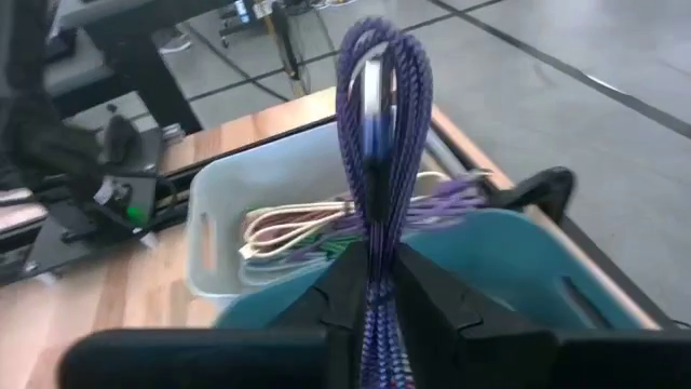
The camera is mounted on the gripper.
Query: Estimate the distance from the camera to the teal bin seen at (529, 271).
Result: Around 20.8 centimeters.
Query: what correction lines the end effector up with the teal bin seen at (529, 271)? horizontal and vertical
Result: Slide 9.8 centimeters to the right and 5.9 centimeters down.
